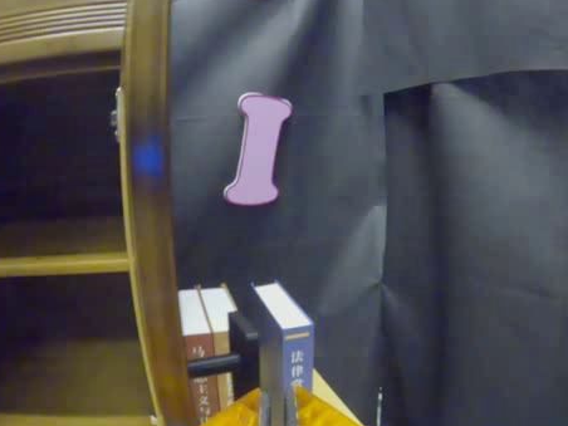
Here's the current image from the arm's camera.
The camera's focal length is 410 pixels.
How far off is pixel (78,344) from whoever took this picture? Spell it out. Answer: six hundred sixty-two millimetres
How far off is pixel (398,339) from whoever took this picture? Spell it out. Answer: one thousand seventy millimetres
How far off is pixel (0,174) from whoever took this picture? Spell it out. Answer: five hundred fifty-six millimetres
How far off is pixel (397,189) from whoever took this picture? Spell it out. Answer: one thousand forty-five millimetres
How far off is pixel (251,280) from whoever took this picture? Spell it out. Answer: one thousand one hundred twenty-nine millimetres
